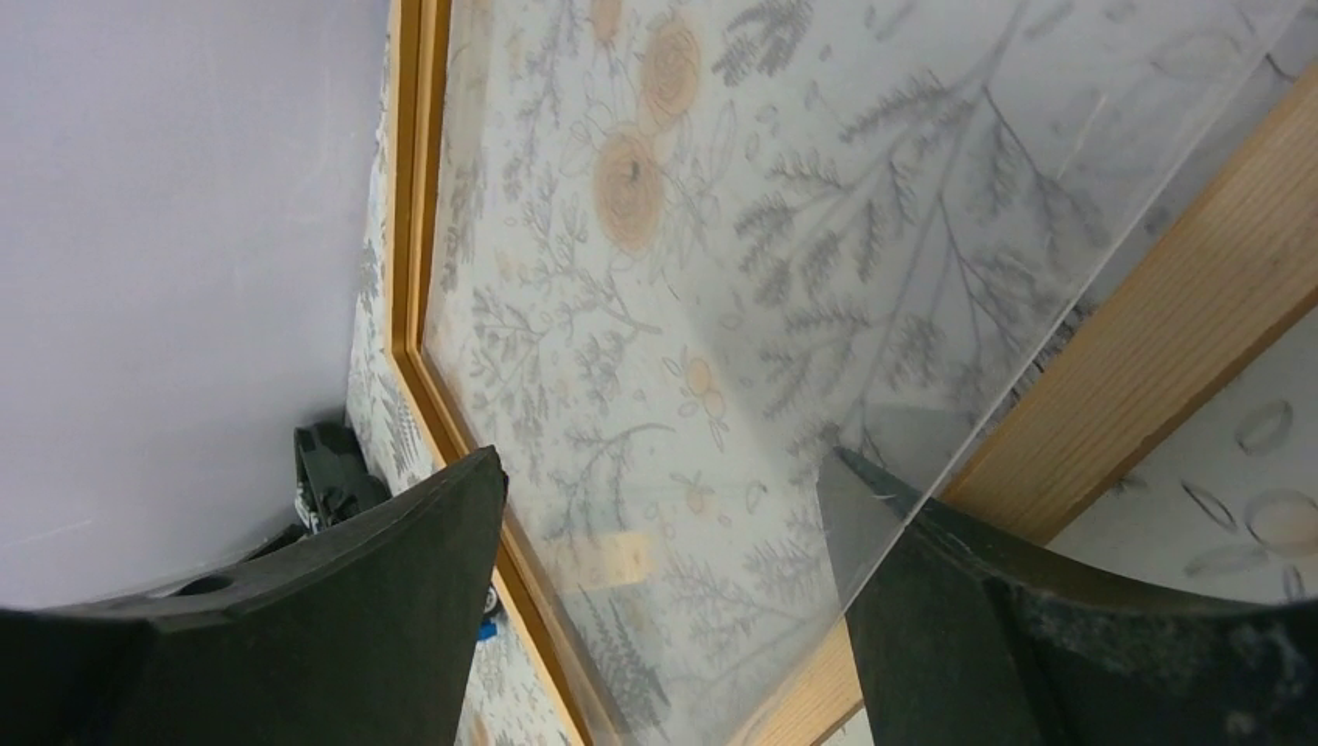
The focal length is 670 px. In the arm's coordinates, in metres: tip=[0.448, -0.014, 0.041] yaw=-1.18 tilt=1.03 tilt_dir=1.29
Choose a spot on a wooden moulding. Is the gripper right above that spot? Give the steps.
Wooden moulding: pixel (1150, 390)
Going straight down, the gripper lands at: (798, 418)
Error right in the image: about 0.077 m
Error up in the image: about 0.030 m
Image right, in the arm's axes = (cos(yaw), sin(yaw)) = (cos(-1.18), sin(-1.18)) = (0.381, -0.925)
Image up, in the arm's axes = (-sin(yaw), cos(yaw)) = (0.925, 0.381)
Move = error right * image right + error up * image up = 0.077 * (0.381, -0.925) + 0.030 * (0.925, 0.381) = (0.057, -0.060) m
New position = tip + move = (0.448, -0.014) + (0.057, -0.060) = (0.505, -0.074) m
Length of the move = sqrt(0.057^2 + (-0.060)^2) = 0.083 m
Lined up (within 0.02 m)? 0.083 >= 0.02, so no
